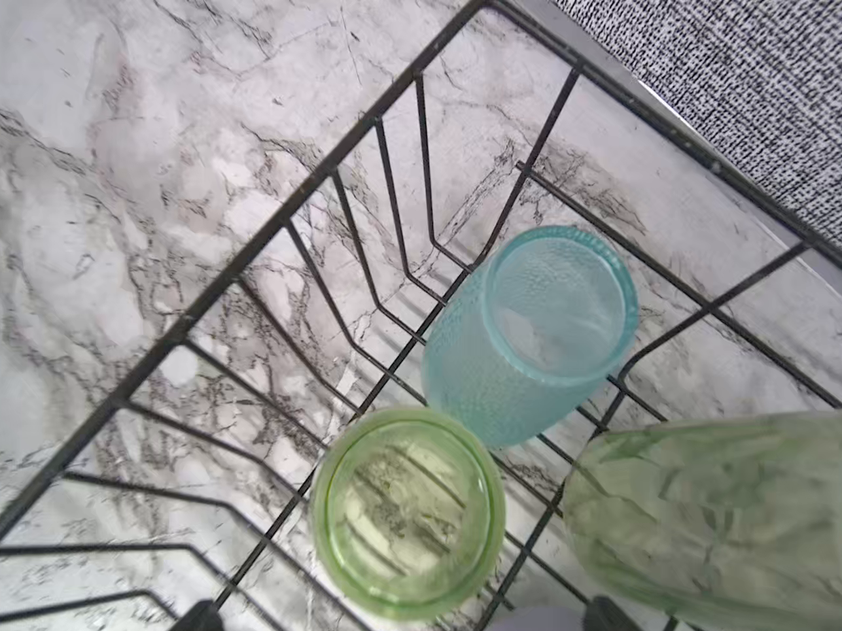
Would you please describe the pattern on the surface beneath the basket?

It has a marble-like pattern, with dark veins running through a pale background.

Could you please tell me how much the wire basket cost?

I'm sorry, but the photo doesn't show what the basket cost, so I can't tell.

Could you tell me the width of the short green cup seen at (408, 513)? Answer in a sentence.

It measures about 0.06 m.

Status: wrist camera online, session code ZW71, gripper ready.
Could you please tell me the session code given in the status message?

It's ZW71.

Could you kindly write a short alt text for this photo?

Tinted translucent cups in a dark wire rack, seen from above.

